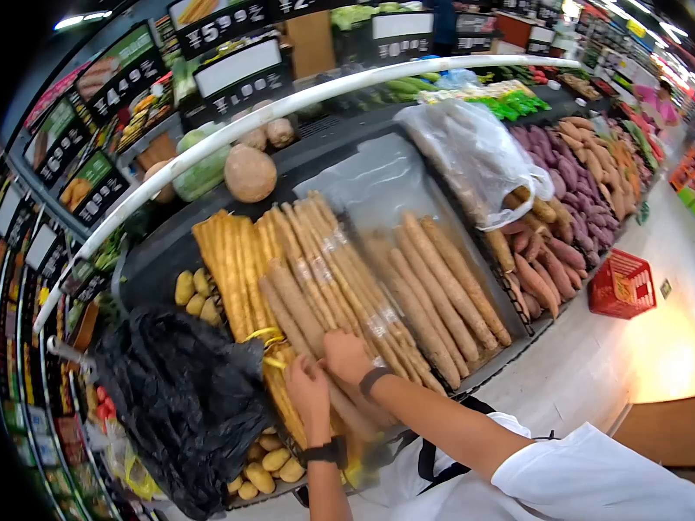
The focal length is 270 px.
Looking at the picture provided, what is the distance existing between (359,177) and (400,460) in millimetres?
766

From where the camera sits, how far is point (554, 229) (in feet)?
2.282

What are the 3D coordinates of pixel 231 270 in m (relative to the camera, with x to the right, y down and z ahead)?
(-0.285, 0.020, 0.614)

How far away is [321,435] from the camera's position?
14.94 inches

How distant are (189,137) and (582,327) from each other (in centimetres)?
292.7

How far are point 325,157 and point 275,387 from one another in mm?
666

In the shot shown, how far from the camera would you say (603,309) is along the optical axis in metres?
1.507

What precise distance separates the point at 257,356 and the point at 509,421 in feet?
1.876

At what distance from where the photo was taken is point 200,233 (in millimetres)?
670

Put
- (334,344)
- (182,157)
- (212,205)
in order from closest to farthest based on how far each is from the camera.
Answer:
(334,344) → (182,157) → (212,205)

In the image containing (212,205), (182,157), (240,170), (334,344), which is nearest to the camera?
(334,344)

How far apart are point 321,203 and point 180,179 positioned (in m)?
0.579

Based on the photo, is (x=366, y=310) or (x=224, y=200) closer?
(x=366, y=310)

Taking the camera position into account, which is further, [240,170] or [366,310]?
[240,170]

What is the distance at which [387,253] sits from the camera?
0.740 meters

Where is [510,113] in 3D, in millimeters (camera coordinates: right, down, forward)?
(680, -661, 876)

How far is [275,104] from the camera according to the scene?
1.998 ft

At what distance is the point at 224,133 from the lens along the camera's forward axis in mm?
588

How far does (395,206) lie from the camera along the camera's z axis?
0.773 metres

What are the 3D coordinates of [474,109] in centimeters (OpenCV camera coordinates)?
(35.7, -45.9, 63.8)

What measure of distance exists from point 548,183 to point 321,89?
638 millimetres

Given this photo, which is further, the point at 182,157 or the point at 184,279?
the point at 184,279

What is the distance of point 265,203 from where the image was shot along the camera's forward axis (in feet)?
2.513
